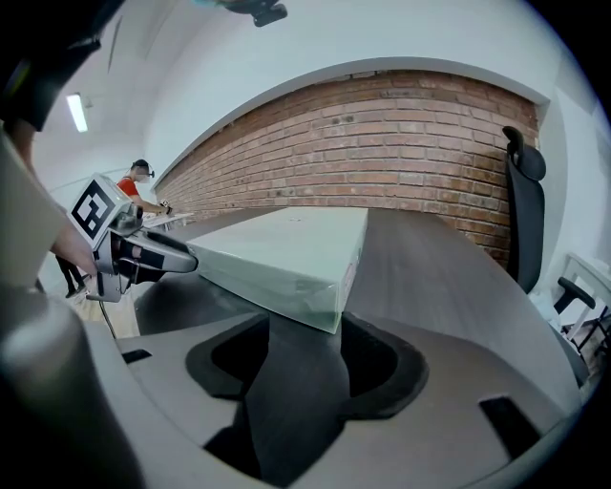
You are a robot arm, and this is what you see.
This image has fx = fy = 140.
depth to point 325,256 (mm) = 119
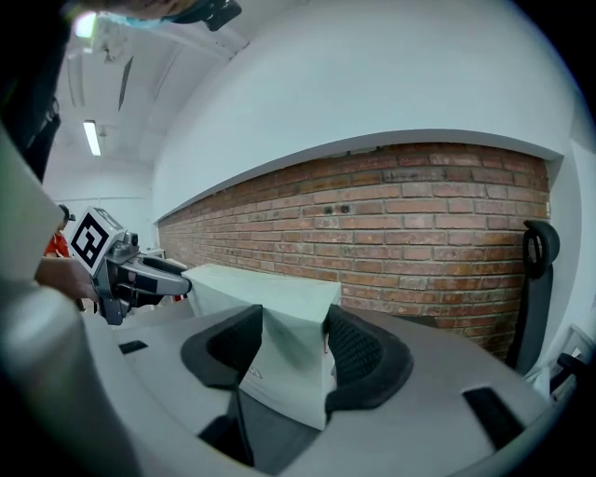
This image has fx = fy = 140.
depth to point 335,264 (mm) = 599
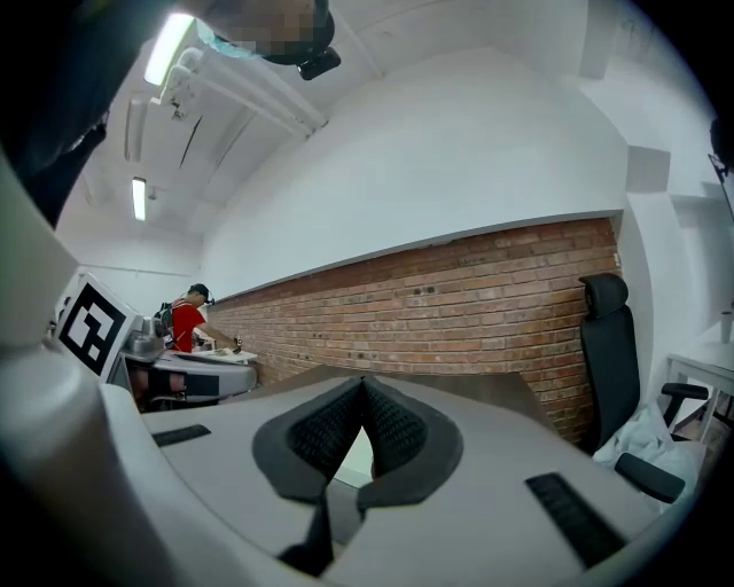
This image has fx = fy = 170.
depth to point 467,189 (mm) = 662
